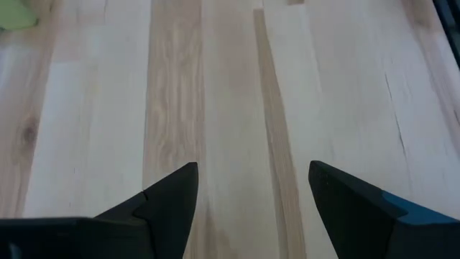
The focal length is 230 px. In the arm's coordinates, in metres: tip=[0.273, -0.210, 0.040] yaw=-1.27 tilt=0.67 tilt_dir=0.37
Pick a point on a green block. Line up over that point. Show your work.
Green block: pixel (18, 18)
Where the gripper would land: (252, 183)
Error right in the image ~ -0.201 m
Error up in the image ~ 0.143 m
Image right, in the arm's axes = (cos(yaw), sin(yaw)) = (cos(-1.27), sin(-1.27)) = (0.296, -0.955)
Image up, in the arm's axes = (-sin(yaw), cos(yaw)) = (0.955, 0.296)
Move = error right * image right + error up * image up = -0.201 * (0.296, -0.955) + 0.143 * (0.955, 0.296) = (0.077, 0.234) m
Target = tip + move = (0.273, -0.210) + (0.077, 0.234) = (0.350, 0.024) m
Length of the move = sqrt(0.077**2 + 0.234**2) = 0.246 m
Lined up before the move (within 0.02 m)? 0.246 >= 0.02, so no
